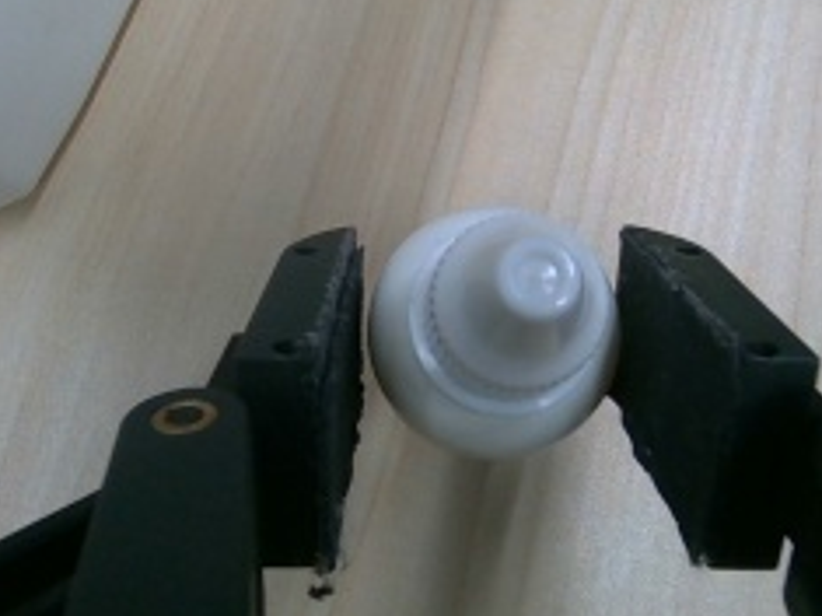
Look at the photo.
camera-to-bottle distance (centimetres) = 8.1
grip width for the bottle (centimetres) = 3.0
